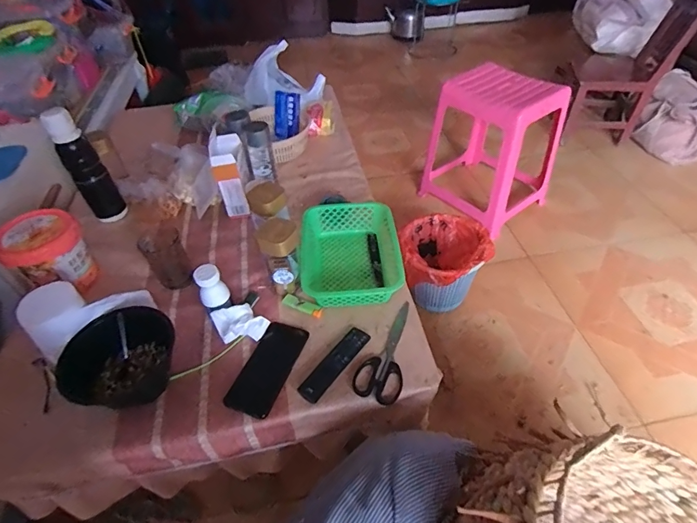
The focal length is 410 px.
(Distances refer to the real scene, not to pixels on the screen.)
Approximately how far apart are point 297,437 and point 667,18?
206.5 centimetres

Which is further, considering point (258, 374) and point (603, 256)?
point (603, 256)

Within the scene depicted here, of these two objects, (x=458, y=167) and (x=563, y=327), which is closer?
(x=563, y=327)

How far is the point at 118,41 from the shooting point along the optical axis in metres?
1.628

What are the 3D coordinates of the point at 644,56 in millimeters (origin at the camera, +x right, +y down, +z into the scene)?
(1234, -854, 1697)

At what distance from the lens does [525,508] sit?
0.420 m

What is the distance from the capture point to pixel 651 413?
1011 millimetres

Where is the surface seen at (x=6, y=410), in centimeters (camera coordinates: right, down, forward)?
(-53.5, 23.4, 63.9)

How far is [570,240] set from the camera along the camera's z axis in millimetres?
1435

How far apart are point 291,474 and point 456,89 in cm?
121.1

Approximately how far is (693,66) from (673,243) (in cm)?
96.5

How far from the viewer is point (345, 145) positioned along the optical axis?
111.1 centimetres

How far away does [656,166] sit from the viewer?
168.6 cm

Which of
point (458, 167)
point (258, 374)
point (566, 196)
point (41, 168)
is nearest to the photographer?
point (258, 374)

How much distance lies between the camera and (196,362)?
68.9 cm

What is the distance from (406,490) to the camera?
0.491 m

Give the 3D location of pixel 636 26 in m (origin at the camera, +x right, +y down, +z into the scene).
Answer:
(1.209, -0.986, 1.712)

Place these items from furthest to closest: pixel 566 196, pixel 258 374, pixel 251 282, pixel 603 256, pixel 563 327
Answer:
pixel 566 196, pixel 603 256, pixel 563 327, pixel 251 282, pixel 258 374

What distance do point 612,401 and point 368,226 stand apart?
0.780m

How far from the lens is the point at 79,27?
4.685 feet

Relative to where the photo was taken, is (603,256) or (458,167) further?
(458,167)

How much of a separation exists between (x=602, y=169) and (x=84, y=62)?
1997mm

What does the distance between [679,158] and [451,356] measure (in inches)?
54.62
